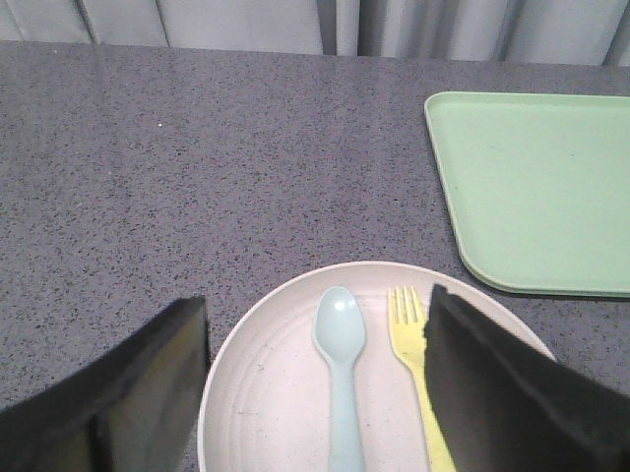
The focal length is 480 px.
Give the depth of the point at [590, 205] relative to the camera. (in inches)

15.9in

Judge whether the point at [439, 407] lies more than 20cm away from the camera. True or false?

False

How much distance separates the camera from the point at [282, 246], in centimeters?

36.9cm

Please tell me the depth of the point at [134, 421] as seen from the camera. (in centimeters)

7.7cm

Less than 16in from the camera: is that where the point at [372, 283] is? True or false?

True

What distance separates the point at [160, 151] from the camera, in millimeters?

450mm

